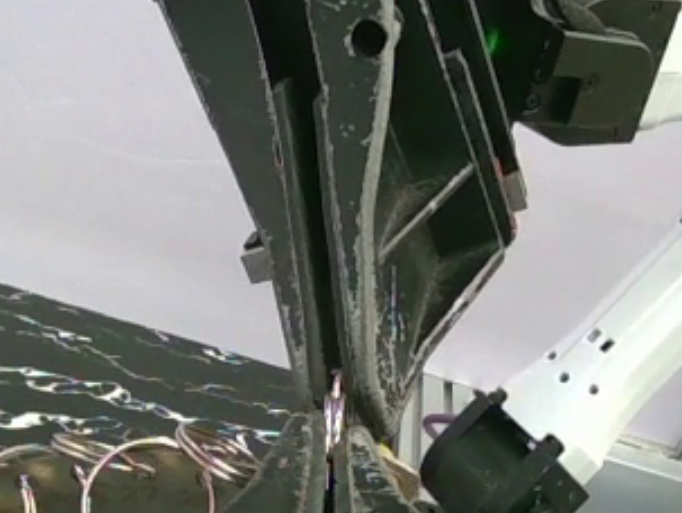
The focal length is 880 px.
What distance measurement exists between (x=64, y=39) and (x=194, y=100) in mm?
119

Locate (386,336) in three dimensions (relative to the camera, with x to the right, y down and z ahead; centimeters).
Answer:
(0.9, 1.6, 17.0)

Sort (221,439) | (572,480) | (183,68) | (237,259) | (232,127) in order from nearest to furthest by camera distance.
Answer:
1. (232,127)
2. (572,480)
3. (221,439)
4. (183,68)
5. (237,259)

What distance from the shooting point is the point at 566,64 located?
0.980 feet

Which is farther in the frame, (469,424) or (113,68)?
(113,68)

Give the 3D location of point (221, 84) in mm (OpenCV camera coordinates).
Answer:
(-26, -37, 196)

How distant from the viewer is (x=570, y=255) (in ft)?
2.61

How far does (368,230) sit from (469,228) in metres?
0.05

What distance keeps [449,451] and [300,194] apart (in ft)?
1.14

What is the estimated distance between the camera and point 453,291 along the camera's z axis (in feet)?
0.69

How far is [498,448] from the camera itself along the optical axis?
0.49 meters

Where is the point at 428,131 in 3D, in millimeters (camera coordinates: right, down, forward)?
(21, -29, 212)

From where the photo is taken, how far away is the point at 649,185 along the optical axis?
2.510ft

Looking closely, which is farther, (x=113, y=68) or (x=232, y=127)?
(x=113, y=68)

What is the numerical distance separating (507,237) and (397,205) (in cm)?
3.6

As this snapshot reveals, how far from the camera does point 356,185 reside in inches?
6.91

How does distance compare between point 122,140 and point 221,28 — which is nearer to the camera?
point 221,28

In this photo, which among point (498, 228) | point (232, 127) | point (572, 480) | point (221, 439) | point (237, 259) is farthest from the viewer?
point (237, 259)

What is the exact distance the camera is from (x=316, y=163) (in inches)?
7.73

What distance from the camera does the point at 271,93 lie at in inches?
7.59

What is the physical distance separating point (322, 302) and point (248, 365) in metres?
0.61

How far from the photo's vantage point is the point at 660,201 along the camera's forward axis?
770 millimetres

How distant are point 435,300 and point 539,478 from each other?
0.30 metres
